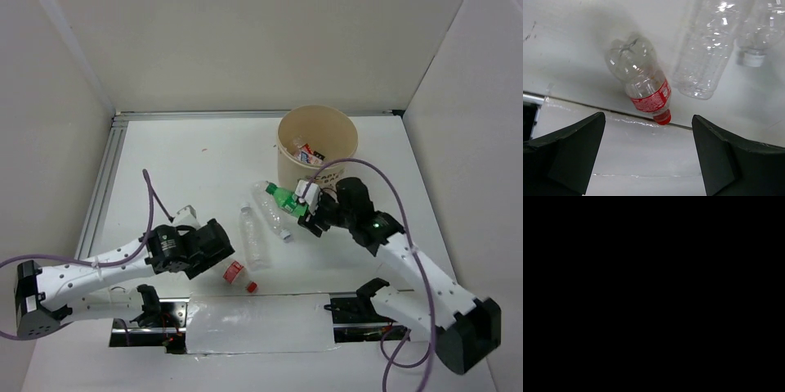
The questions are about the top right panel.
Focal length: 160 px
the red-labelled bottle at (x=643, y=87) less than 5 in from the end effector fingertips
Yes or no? Yes.
